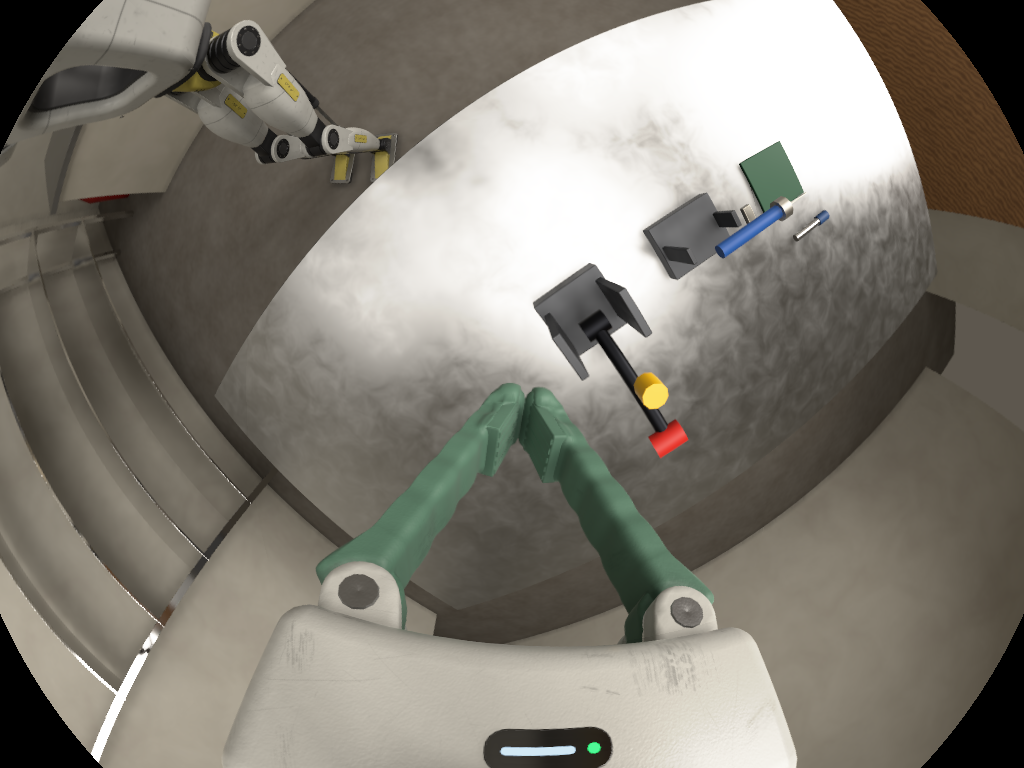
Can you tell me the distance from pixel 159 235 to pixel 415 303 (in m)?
2.374

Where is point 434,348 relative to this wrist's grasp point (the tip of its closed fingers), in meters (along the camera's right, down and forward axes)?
(-0.145, -0.079, 0.421)

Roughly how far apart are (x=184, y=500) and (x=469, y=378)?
210.6 centimetres

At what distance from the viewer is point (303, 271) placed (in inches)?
21.11

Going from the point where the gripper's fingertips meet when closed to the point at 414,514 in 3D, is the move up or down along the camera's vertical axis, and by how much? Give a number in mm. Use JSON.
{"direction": "down", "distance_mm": 22}

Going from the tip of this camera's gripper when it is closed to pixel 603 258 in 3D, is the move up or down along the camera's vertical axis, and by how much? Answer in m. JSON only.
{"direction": "up", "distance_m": 0.225}

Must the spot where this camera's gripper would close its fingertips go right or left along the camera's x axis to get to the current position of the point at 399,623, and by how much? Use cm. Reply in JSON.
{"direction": "left", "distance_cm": 2.8}

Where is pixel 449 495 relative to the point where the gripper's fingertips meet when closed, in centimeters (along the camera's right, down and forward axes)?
(-2.5, 2.2, -7.2)

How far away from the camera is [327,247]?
1.706 ft

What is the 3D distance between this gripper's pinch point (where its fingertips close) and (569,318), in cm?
37.5

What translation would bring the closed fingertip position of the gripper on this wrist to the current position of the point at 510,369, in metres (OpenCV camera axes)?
(-0.008, -0.041, 0.435)

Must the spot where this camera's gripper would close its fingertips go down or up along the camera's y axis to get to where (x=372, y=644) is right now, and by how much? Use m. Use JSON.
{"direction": "down", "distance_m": 0.028}

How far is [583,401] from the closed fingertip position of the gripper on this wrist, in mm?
477

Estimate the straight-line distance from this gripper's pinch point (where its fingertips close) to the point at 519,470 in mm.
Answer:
552

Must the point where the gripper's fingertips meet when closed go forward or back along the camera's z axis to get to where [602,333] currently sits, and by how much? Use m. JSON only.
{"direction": "forward", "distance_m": 0.256}

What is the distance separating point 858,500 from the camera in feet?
4.846

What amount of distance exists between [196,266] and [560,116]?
214.2cm

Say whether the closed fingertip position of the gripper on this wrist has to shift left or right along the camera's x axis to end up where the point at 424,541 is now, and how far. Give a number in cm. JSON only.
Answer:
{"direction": "left", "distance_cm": 3.1}

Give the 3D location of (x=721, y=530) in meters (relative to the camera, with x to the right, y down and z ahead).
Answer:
(1.546, 1.081, 2.002)

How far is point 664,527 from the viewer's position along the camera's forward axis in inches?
77.05
